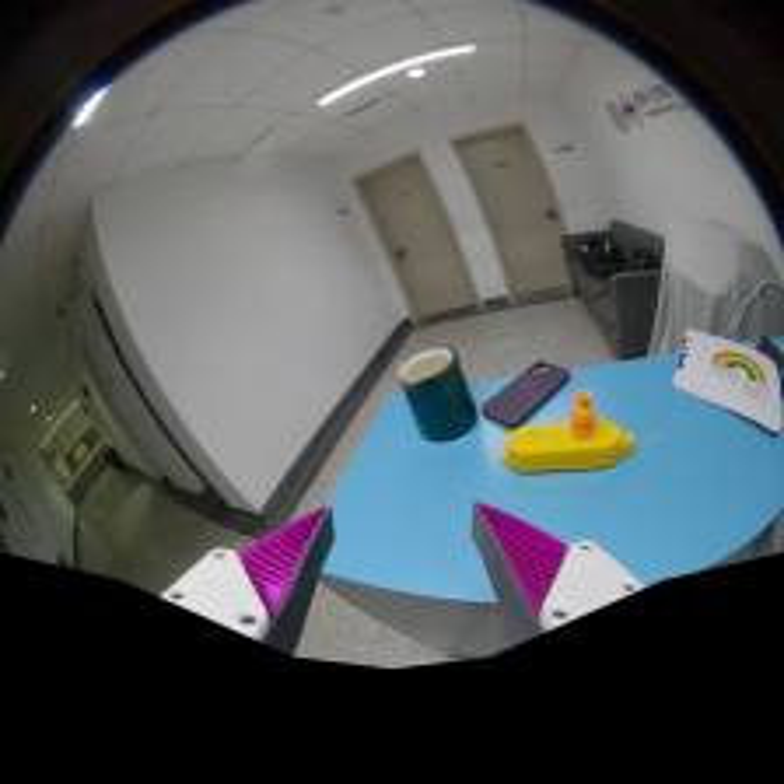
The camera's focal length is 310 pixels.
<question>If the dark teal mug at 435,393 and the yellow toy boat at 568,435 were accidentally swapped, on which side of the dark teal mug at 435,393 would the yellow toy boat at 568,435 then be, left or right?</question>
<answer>Left</answer>
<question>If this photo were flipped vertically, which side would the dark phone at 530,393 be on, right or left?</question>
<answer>Right</answer>
